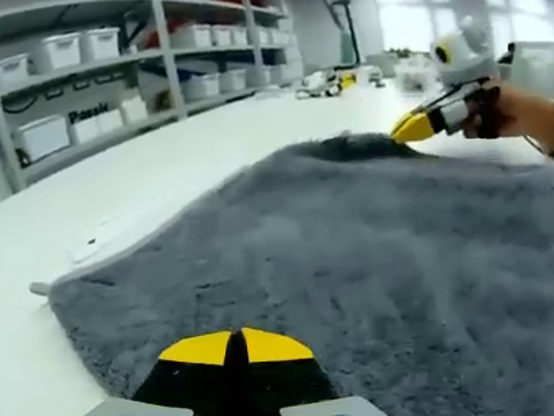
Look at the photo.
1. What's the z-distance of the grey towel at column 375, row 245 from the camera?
Approximately 0.193 meters.
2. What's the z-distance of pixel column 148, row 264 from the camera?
Approximately 0.205 meters.
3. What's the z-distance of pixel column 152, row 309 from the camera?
Approximately 0.165 meters.
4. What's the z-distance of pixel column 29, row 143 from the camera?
Approximately 1.366 meters.
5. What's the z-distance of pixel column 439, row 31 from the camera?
Approximately 4.341 meters.
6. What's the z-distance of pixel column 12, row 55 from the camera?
Approximately 1.273 meters.
